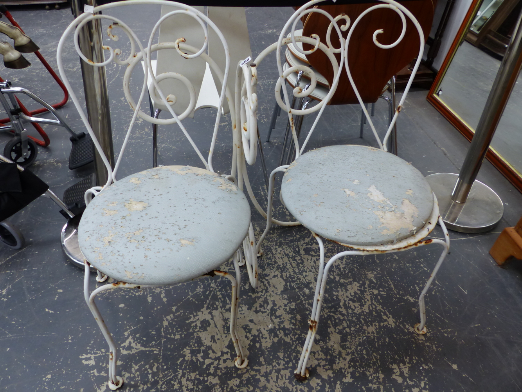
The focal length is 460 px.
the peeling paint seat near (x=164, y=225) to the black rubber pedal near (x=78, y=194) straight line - 0.68 metres
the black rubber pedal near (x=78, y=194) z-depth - 1.51 metres
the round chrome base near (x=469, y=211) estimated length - 0.29 metres
